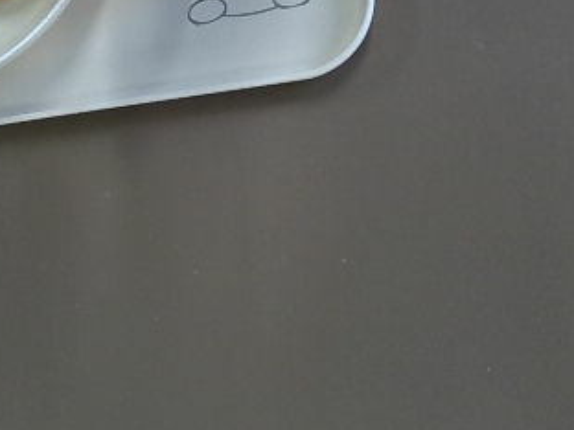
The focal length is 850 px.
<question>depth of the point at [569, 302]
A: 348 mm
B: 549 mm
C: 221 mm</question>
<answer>A</answer>
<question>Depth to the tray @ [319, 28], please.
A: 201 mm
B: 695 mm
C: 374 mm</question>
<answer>C</answer>
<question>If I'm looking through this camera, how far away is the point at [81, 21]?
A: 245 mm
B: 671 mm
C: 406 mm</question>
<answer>C</answer>
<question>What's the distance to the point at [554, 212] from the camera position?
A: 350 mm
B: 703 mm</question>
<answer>A</answer>
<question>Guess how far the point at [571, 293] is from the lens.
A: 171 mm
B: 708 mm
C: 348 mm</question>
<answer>C</answer>
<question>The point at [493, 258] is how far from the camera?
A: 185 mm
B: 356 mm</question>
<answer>B</answer>
